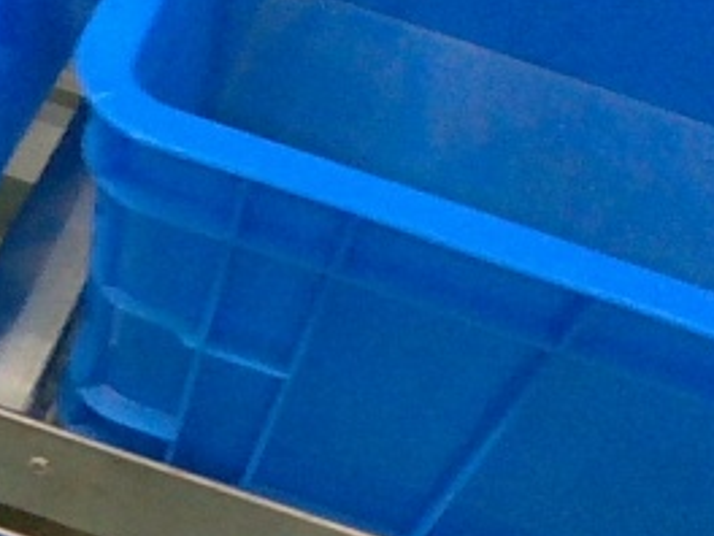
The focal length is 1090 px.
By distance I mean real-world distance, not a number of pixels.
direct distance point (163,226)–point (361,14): 32.4 cm.
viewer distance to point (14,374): 37.1 cm.
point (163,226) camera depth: 29.4 cm.
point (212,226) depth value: 28.6 cm.
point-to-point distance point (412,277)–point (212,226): 5.3 cm.
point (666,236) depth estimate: 55.7 cm.
